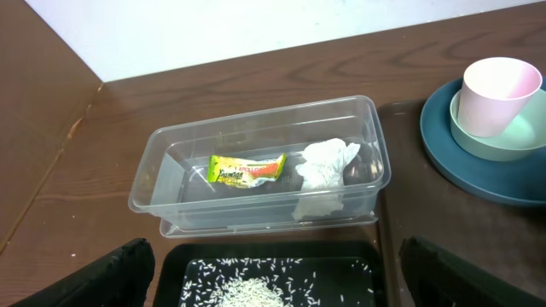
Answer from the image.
Claim one: the tissue sits left of the pink cup. Claim two: the tissue sits right of the pink cup. Which claim is false, the second claim or the first claim?

the second claim

If the arm jogs its gripper a bit to the right in the camera image, does that move it toward or away from the pink cup?

toward

A hand reaching in from which edge of the photo is more likely to knock the mint-green bowl at (530,127), right or left?

right

Sweeping a ruler's edge top-to-bottom across the picture, which object does it meet first, the tissue or the pink cup?

the pink cup

If the image centre were the origin and the x-axis pointed left, would the mint-green bowl at (530,127)'s x value be positive or negative?

negative

To approach the tissue from its side facing toward the gripper, should you come in from the left or right, in the camera's view?

left

